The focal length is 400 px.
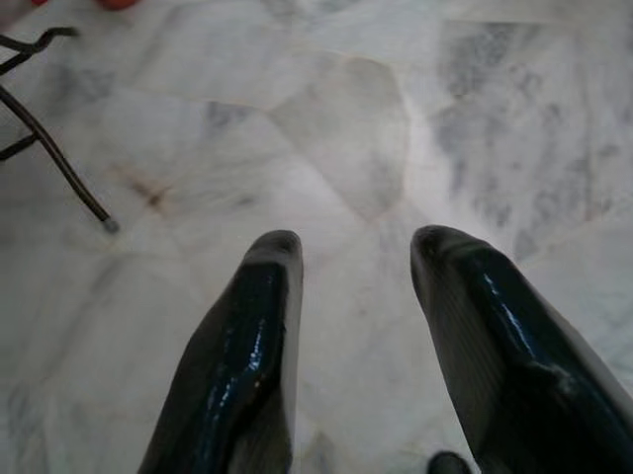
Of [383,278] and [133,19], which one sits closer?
[383,278]

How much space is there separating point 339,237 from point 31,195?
2.593 feet

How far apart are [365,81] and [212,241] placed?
1.555 ft

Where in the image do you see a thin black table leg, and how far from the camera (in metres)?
(54, 158), 0.829 metres

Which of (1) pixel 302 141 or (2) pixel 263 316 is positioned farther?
(1) pixel 302 141

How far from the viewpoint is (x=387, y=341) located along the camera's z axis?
0.69 metres

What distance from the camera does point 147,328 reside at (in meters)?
0.84

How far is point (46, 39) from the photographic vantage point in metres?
0.98

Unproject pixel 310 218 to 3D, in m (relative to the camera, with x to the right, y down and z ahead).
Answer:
(-0.007, -0.026, 0.809)

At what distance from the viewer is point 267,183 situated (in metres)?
0.85

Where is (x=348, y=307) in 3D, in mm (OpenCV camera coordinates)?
(63, 138, 727)

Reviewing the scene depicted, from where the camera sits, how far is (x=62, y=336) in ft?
2.87

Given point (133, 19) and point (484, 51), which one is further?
point (133, 19)

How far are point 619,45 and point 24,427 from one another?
1.46 m

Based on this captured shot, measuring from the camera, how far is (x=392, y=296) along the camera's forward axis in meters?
0.71

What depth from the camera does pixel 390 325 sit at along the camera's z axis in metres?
0.70

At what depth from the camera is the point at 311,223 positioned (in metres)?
0.81

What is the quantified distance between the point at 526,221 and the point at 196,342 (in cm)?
74.3
